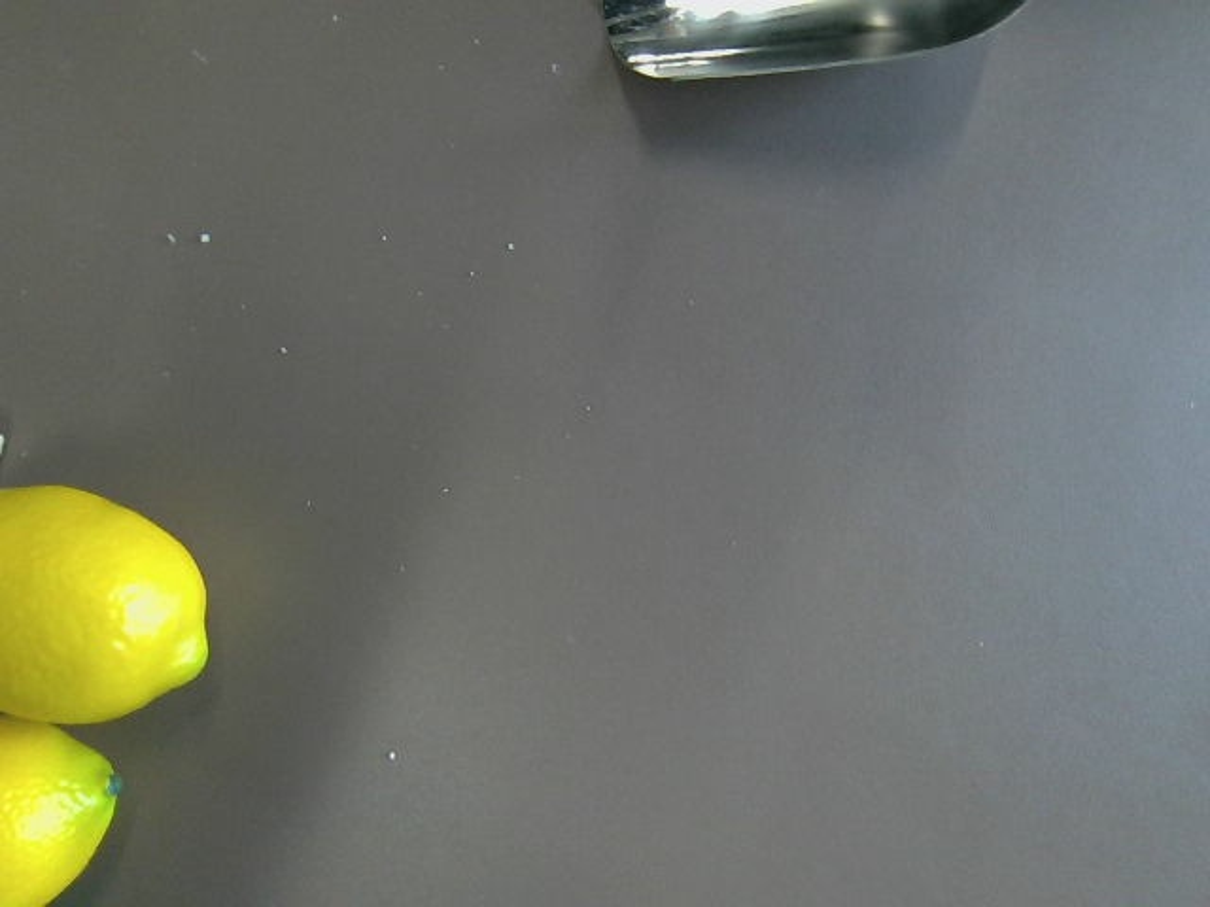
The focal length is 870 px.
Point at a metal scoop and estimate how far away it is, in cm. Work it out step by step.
Location: (670, 38)
Endpoints: (611, 39), (967, 39)
Size in pixels = 967 - 611 = 356 px
Actual size ≈ 11.4 cm
Distance from the camera = focal length × actual size / size in pixels = 870 × 11.4 / 356 = 27.9 cm
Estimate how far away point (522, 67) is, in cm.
30.0
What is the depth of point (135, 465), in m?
0.297
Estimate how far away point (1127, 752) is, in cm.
31.9
